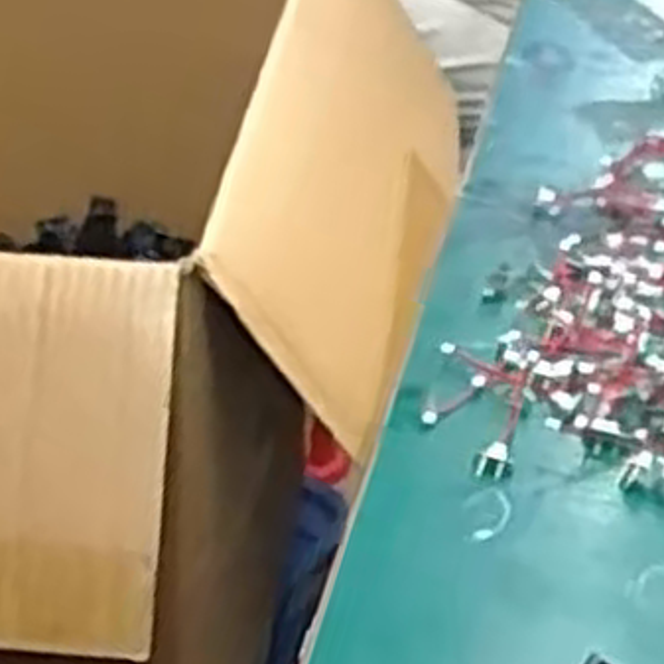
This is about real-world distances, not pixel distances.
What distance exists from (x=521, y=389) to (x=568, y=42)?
339mm

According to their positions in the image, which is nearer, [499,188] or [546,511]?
[546,511]

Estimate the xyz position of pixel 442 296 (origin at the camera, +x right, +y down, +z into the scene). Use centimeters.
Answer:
(5.0, -1.6, 63.1)

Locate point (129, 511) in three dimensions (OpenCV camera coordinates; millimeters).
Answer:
(-89, 79, 607)

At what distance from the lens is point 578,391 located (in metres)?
0.561

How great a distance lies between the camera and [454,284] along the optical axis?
0.637 meters

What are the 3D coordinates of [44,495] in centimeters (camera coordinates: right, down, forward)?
(-12.5, 7.1, 60.4)

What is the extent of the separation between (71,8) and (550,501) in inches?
27.69

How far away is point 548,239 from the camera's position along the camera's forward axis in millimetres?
665

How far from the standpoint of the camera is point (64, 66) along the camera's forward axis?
1.112 meters

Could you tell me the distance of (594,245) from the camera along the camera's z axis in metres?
0.655

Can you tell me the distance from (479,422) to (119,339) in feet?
0.540

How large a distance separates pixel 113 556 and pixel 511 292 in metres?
0.211

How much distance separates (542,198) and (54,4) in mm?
543

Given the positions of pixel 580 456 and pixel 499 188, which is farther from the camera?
pixel 499 188

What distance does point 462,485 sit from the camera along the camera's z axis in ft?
1.740

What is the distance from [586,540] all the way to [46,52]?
29.17 inches

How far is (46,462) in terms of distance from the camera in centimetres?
60.4

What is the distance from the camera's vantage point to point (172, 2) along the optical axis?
3.492 feet

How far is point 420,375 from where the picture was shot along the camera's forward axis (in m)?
0.585
